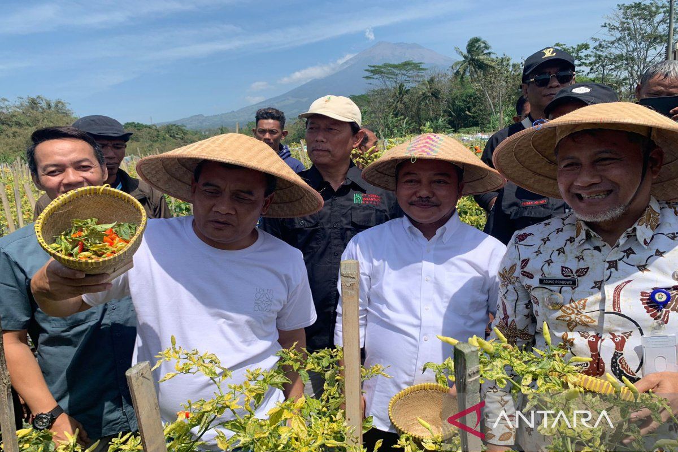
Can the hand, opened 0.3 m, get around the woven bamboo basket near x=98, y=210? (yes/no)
Yes
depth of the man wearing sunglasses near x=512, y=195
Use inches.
Around 69.9 in
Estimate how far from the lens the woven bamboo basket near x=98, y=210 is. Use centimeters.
Around 111.2 cm
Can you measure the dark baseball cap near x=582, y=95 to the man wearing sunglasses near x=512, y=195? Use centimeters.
Around 39.5 cm
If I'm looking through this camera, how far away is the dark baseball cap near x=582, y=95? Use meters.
Around 1.503 m
